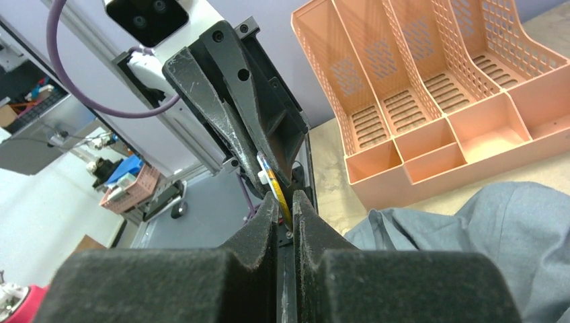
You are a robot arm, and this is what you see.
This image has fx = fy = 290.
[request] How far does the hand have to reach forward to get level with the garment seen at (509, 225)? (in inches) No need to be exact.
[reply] 3 in.
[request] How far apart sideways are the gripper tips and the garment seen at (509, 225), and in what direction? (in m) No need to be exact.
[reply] Just about 0.25 m to the right.
